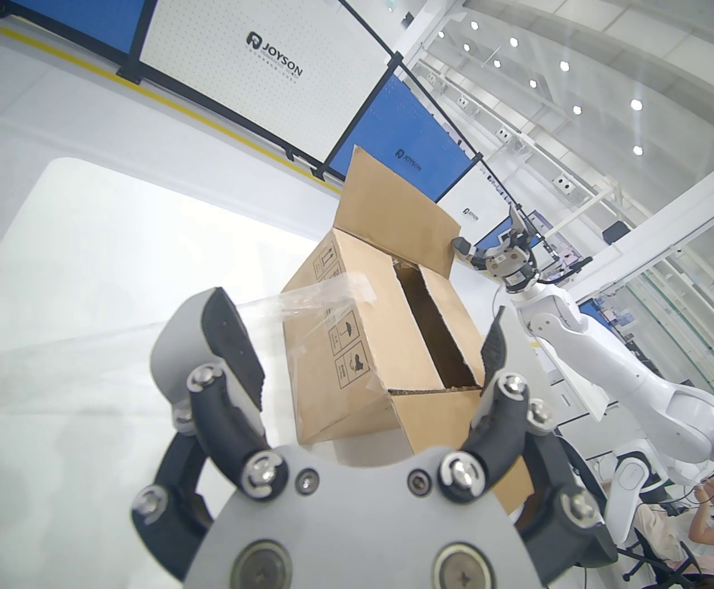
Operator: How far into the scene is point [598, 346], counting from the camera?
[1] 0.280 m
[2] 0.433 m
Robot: 2
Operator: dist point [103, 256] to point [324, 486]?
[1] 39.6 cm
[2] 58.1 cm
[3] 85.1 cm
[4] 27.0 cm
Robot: 1
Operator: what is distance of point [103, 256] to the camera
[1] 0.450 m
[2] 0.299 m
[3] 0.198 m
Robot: 2
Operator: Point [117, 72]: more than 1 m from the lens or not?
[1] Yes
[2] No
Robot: 1
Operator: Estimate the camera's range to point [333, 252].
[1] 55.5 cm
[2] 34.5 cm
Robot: 2
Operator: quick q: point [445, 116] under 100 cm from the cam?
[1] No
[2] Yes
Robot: 1
